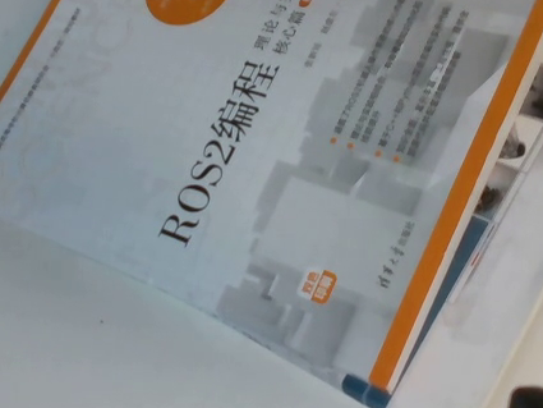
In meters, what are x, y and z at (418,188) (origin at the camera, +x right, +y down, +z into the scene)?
(0.062, -0.006, 0.330)

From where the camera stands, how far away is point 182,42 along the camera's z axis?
399mm

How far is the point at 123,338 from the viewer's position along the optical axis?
390 millimetres

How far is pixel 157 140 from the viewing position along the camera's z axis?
14.99 inches

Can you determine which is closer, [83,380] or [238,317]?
[238,317]

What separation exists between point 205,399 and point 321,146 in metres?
0.131

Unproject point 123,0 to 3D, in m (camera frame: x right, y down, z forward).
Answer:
(-0.079, -0.108, 0.419)

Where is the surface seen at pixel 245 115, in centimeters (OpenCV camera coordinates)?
(-1.2, -4.2, 37.0)

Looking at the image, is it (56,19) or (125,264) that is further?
(56,19)

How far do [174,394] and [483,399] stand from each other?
0.146 meters

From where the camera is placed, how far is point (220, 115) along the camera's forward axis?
0.375 m

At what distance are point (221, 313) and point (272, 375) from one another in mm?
44

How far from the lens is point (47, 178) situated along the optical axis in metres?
0.393

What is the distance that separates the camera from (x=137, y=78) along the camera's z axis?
1.306 feet

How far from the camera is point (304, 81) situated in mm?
368

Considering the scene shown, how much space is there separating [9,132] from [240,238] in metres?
0.149

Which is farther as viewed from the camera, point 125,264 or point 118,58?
point 118,58

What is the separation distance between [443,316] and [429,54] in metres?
0.118

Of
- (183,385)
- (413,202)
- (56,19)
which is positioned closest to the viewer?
(413,202)

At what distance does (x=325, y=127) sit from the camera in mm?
354

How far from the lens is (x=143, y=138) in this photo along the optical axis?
0.383 metres

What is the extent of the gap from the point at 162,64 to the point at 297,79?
0.242 feet

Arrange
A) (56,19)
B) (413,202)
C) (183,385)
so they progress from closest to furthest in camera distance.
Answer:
(413,202)
(183,385)
(56,19)
